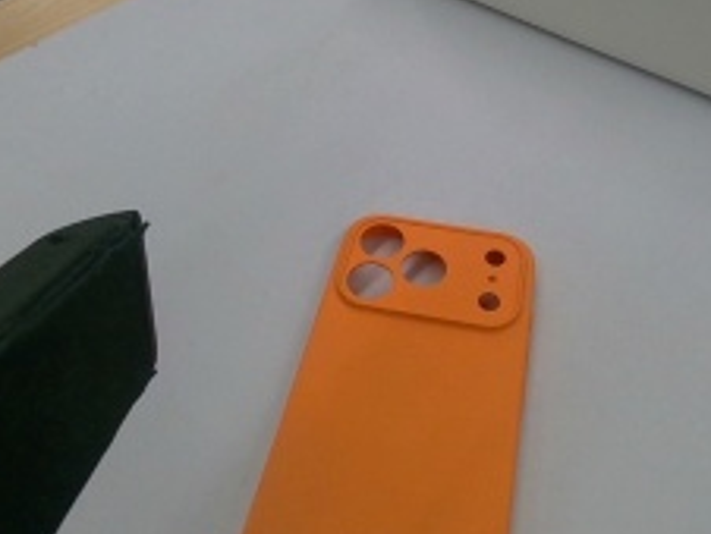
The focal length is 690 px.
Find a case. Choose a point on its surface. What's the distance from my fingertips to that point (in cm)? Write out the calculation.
Where the fingertips would meet: at (461, 240), depth ≈ 11.4 cm
Case: at (404, 416), depth ≈ 21.9 cm
Ahead = object depth - fingertip depth = 21.9 - 11.4 = 10.5 cm
Right of the fingertips ≈ -0.9 cm
Down from the fingertips ≈ 6.4 cm
Total distance = sqrt(ahead^2 + right^2 + down^2) = sqrt(10.5^2 + (-0.9)^2 + 6.4^2) = 12.3 cm
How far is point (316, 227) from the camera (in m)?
0.29
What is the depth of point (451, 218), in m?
0.29
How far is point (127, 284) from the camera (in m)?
0.08
